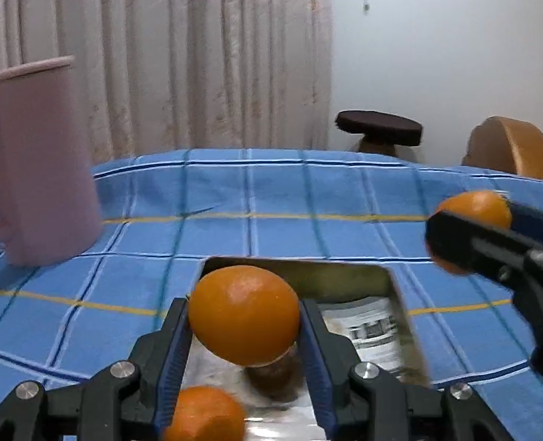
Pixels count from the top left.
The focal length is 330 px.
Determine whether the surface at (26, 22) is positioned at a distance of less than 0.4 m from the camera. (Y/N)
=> N.
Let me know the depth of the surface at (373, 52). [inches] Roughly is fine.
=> About 90 in.
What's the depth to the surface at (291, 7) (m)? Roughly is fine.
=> Estimated at 1.79 m.
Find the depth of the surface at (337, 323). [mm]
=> Depth: 250 mm.
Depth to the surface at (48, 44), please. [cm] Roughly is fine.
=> Roughly 67 cm from the viewpoint.
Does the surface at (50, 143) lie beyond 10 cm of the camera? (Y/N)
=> Y.
